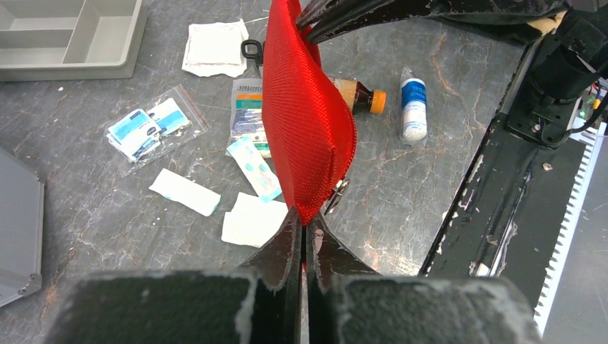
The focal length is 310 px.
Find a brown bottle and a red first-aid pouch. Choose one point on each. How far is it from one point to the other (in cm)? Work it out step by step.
Brown bottle: pixel (363, 99), depth ≈ 39.7 cm
Red first-aid pouch: pixel (307, 116), depth ≈ 11.4 cm
Gap across the image ≈ 10.2 cm
Depth gap = 39.7 − 11.4 = 28.3 cm
Straight-line distance = √(gap across the image² + depth gap²) = √(10.2² + 28.3²) = 30.1 cm
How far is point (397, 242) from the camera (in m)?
0.359
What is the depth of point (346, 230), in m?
0.365
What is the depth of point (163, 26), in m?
0.498
